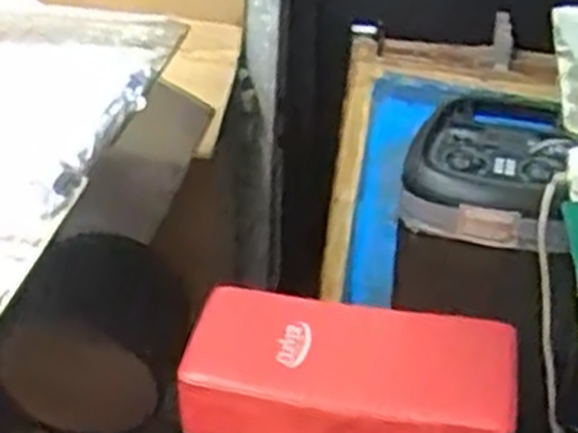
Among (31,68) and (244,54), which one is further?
(244,54)

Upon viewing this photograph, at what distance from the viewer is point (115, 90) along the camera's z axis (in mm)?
1225

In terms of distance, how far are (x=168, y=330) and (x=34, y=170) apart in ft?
3.081

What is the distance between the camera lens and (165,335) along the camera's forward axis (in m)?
1.985

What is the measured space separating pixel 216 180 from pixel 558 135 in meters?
0.658

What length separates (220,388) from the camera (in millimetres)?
1158

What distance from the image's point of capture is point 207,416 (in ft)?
3.906

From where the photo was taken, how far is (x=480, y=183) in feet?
4.241

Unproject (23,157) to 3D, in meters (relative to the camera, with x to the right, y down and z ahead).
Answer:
(-0.316, -0.071, 1.121)

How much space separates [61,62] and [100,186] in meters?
0.518

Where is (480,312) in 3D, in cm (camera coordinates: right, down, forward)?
(24.8, 12.5, 127.4)

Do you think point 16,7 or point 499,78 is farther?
point 499,78

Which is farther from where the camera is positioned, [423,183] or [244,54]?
[244,54]

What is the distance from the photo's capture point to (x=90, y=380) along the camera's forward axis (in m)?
1.771

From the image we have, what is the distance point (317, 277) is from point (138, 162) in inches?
16.67

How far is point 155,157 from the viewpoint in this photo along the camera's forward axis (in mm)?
1744

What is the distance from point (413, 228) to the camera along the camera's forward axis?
1.316 metres

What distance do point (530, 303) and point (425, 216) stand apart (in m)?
0.176

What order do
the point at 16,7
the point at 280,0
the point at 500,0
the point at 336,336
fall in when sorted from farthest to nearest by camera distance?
the point at 500,0 → the point at 280,0 → the point at 16,7 → the point at 336,336

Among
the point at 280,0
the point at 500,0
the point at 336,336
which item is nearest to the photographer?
the point at 336,336

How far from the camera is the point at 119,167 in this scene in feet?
5.872

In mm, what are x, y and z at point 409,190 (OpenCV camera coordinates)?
(160, -35, 1302)

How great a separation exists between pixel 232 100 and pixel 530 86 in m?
0.524
